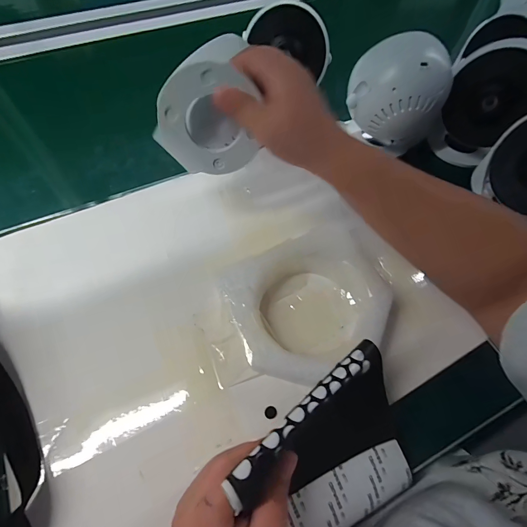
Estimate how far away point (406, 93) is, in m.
0.345
